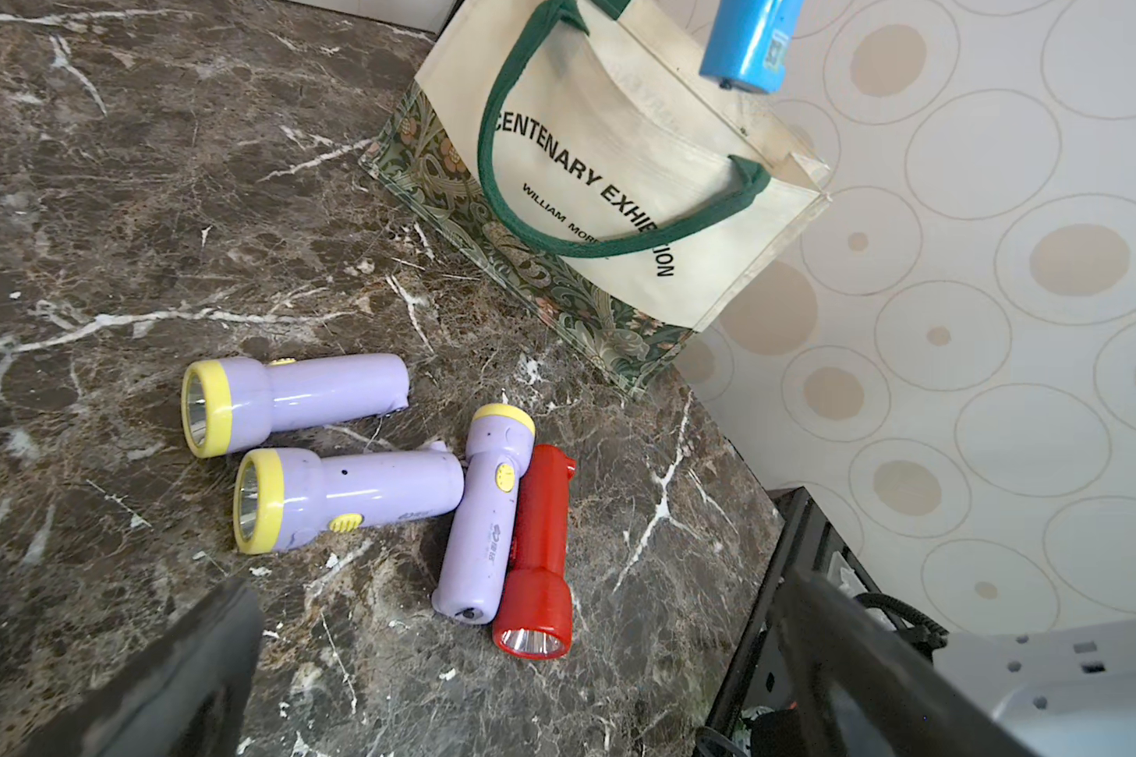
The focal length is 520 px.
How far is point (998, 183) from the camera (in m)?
0.460
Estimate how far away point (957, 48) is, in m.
0.457
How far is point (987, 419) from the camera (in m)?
0.500
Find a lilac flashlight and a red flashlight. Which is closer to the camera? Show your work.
Lilac flashlight: pixel (502, 434), depth ≈ 34.3 cm
Red flashlight: pixel (533, 623), depth ≈ 28.6 cm
Comparison: 28.6 < 34.3
Answer: red flashlight
